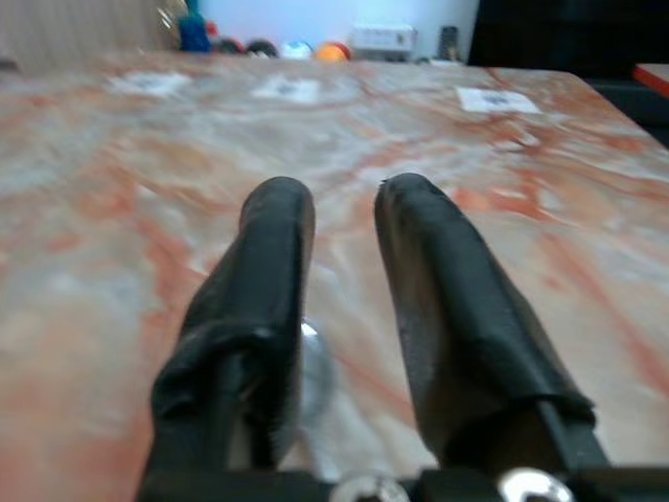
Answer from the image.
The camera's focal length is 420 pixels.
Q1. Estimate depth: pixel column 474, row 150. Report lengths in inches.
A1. approx. 18.1 inches

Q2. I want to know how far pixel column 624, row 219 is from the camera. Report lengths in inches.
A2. approx. 13.7 inches

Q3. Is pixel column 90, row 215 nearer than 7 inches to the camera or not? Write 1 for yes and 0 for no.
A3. 0

